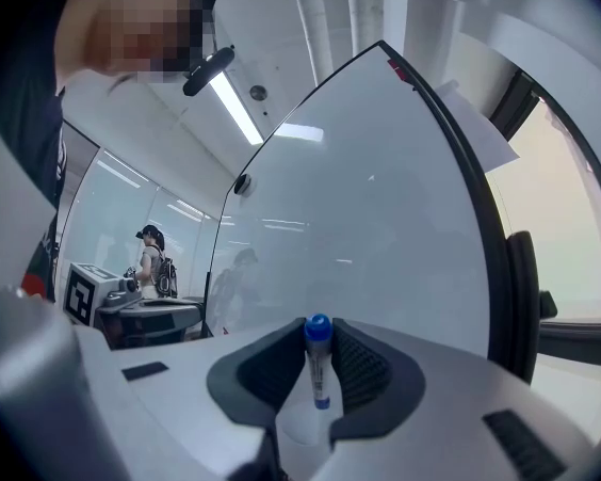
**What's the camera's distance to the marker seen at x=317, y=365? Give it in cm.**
10.1cm, roughly.

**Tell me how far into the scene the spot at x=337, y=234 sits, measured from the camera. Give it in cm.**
Its depth is about 22.7cm.

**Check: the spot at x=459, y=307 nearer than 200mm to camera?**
yes

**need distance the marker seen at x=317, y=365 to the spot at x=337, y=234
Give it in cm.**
I'd say 16.7cm.

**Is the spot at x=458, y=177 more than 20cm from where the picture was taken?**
no

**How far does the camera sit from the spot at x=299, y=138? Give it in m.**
About 0.403m from the camera.

